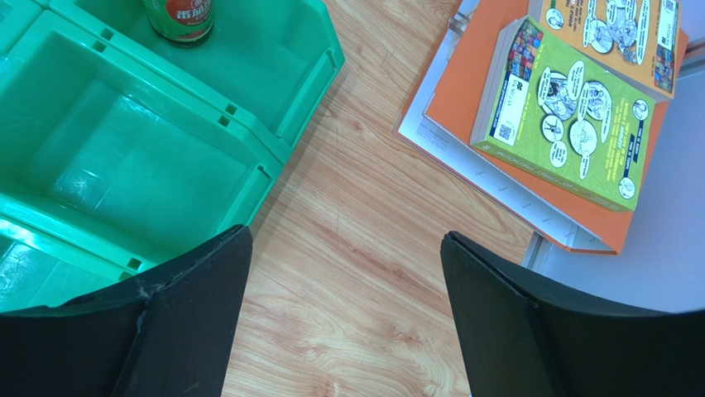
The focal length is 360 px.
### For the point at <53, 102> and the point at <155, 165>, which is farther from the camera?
The point at <155, 165>

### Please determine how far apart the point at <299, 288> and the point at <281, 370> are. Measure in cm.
Around 8 cm

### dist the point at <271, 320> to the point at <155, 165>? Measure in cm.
Around 17 cm

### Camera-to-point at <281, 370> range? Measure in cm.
Around 33 cm

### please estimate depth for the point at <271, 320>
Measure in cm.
Around 33 cm

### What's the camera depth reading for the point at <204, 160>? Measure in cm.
Around 32 cm

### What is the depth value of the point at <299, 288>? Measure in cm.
Around 34 cm

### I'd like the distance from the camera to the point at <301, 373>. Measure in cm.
Around 34 cm

